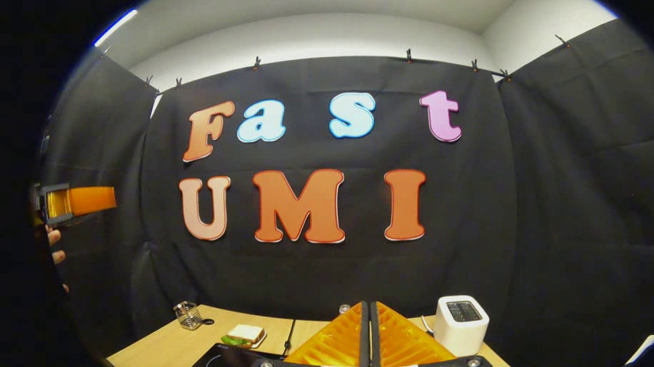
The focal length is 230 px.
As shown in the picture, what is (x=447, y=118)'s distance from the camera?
814 millimetres

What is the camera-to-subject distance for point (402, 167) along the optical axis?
2.624ft

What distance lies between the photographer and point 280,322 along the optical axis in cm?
70.8

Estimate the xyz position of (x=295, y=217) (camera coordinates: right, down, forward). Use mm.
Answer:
(-115, 135, 801)

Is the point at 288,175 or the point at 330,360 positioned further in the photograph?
the point at 288,175

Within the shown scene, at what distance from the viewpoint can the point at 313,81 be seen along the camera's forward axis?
87.1 cm

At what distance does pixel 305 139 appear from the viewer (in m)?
0.831

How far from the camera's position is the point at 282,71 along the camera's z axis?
0.906 metres

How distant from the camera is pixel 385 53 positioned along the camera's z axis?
1048 mm

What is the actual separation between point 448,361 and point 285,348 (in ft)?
2.294

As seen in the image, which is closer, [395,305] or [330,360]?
[330,360]

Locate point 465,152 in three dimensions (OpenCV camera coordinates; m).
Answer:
(0.549, -0.155, 0.798)

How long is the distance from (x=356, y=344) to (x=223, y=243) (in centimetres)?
87.1

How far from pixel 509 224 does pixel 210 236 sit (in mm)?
1259

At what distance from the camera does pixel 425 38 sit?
3.491 feet

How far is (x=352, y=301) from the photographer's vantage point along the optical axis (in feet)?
2.491

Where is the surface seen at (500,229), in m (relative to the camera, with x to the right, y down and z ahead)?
(0.717, 0.205, 0.740)

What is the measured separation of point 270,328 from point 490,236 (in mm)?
961

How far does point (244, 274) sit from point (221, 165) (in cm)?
49.4

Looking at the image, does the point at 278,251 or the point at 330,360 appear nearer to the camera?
the point at 330,360

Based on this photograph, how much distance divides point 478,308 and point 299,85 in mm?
1097
